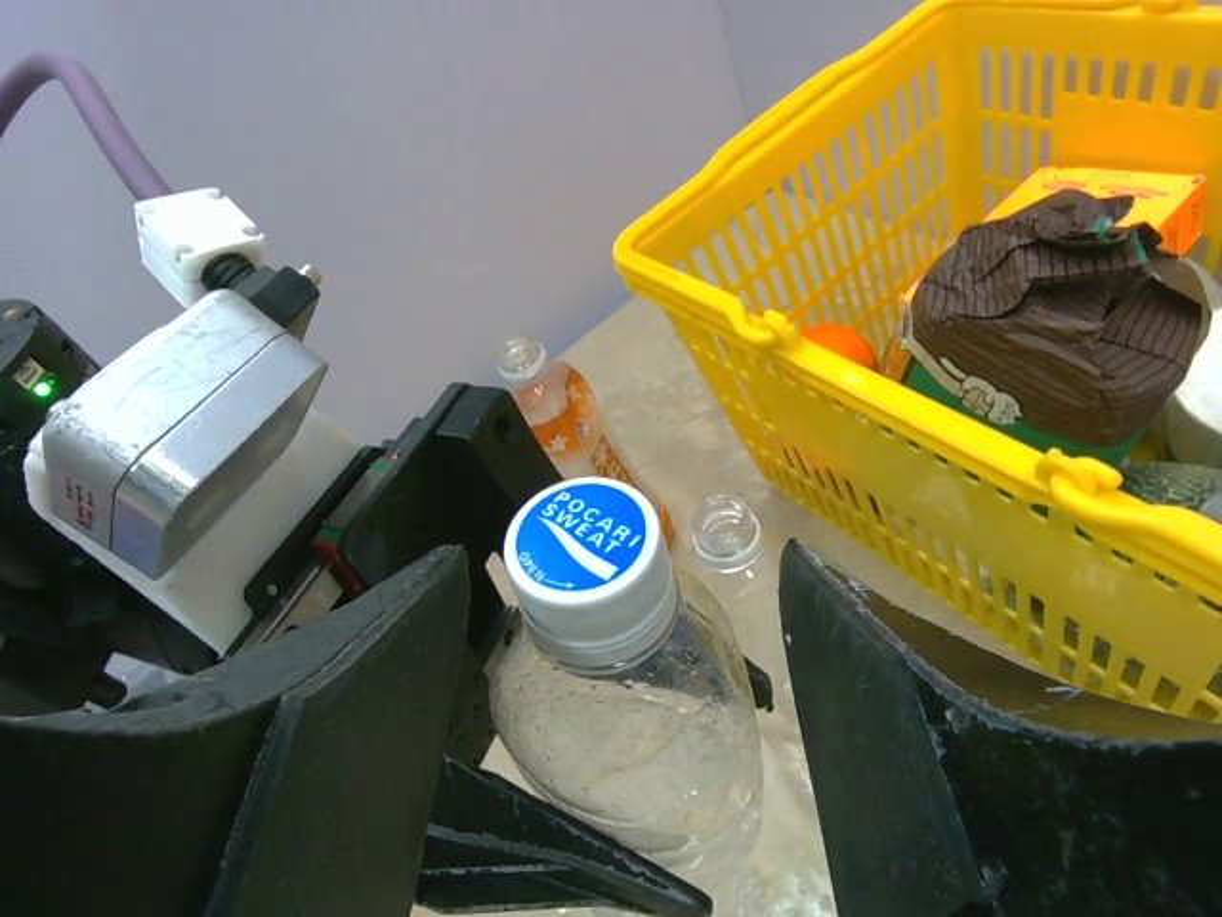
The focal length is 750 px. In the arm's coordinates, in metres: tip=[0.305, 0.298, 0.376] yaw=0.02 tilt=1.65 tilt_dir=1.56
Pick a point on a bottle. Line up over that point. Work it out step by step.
Bottle: pixel (621, 688)
Going straight down, the gripper lands at: (619, 560)
Offset right in the picture ≈ -0.005 m
Offset up in the picture ≈ -0.019 m
Picture right, in the arm's axes = (cos(yaw), sin(yaw)) = (cos(0.02), sin(0.02)) = (1.000, 0.020)
Picture up, in the arm's axes = (-sin(yaw), cos(yaw)) = (-0.020, 1.000)
Move = offset right · picture right + offset up · picture up = -0.005 · (1.000, 0.020) + (-0.019) · (-0.020, 1.000) = (-0.005, -0.019) m
Target = tip + move = (0.305, 0.298) + (-0.005, -0.019) = (0.300, 0.279) m
Length of the move = √((-0.005)² + (-0.019)²) = 0.01965 m
Already lined up (within 0.02 m)? 0.01965 < 0.02, so yes
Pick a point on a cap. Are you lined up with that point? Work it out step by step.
Cap: pixel (587, 558)
Going straight down, the gripper lands at: (619, 560)
Offset right in the picture ≈ 0.000 m
Offset up in the picture ≈ -0.010 m
Picture right, in the arm's axes = (cos(yaw), sin(yaw)) = (cos(0.02), sin(0.02)) = (1.000, 0.020)
Picture up, in the arm's axes = (-sin(yaw), cos(yaw)) = (-0.020, 1.000)
Move = offset right · picture right + offset up · picture up = 0.000 · (1.000, 0.020) + (-0.010) · (-0.020, 1.000) = (0.000, -0.010) m
Target = tip + move = (0.305, 0.298) + (0.000, -0.010) = (0.305, 0.288) m
Length of the move = √(0.000² + (-0.010)²) = 0.010 m
Lined up (within 0.02 m)? 0.010 < 0.02, so yes
